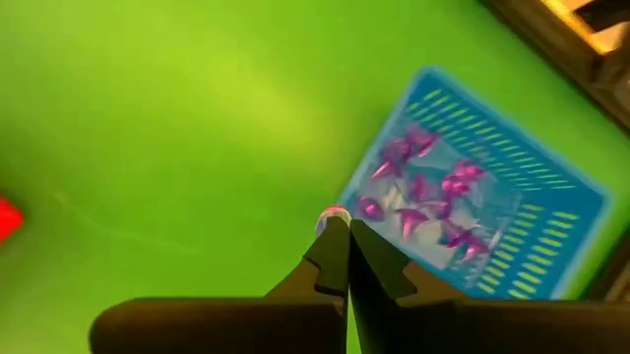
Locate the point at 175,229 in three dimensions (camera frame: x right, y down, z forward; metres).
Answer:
(-0.099, 0.035, 0.220)

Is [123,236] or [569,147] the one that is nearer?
[123,236]

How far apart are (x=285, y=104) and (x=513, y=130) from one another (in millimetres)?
147

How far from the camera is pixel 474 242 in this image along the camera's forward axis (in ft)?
0.78

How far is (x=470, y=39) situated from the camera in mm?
238

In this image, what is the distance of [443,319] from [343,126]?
0.20 metres

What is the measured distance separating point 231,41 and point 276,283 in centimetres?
17.3

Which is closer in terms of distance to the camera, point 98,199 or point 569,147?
point 98,199

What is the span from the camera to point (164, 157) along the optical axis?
0.22m

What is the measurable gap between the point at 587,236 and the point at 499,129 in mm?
84

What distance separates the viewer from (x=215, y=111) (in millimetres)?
221

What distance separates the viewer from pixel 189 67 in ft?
0.72

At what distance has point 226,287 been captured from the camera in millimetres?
224

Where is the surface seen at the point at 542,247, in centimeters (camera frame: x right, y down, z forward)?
(14.9, 4.6, 21.1)

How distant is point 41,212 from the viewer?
8.30 inches

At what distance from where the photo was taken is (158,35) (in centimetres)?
21.6

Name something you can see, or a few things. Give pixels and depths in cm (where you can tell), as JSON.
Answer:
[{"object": "small purple trinket", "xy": [335, 213]}, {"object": "blue tray", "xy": [551, 241], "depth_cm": 20.8}]
